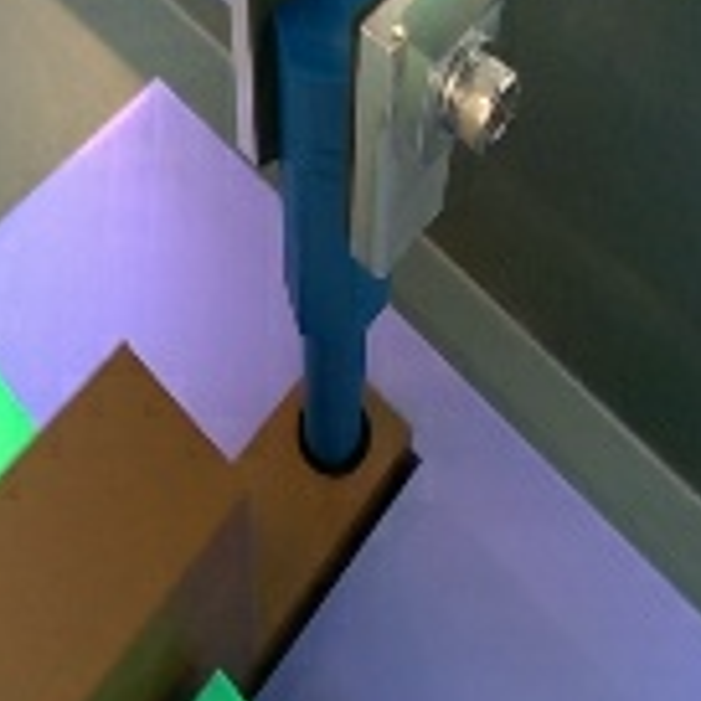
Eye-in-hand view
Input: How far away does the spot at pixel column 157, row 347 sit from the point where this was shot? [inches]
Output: It's 8.9 in away.
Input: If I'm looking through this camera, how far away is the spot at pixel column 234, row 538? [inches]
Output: It's 5.2 in away.
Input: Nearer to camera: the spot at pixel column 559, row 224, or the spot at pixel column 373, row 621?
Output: The nearer one is the spot at pixel column 373, row 621.
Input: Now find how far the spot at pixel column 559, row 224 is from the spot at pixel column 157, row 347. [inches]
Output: Best guess: 5.6 in.
